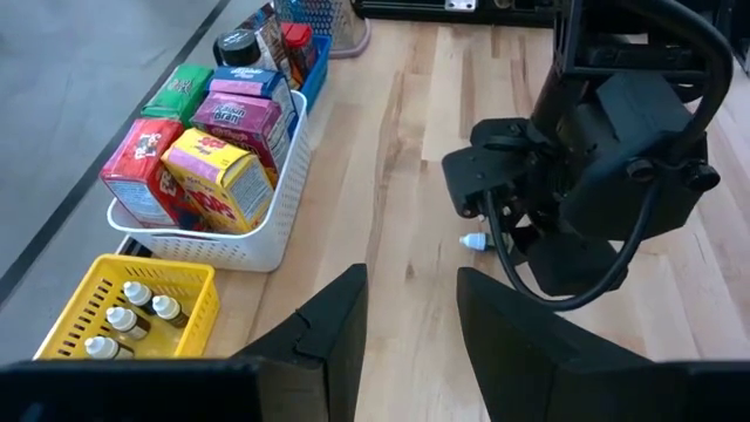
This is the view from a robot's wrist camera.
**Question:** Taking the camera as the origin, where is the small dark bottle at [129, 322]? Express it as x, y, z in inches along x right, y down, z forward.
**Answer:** (-8.5, 3.7, 12.9)

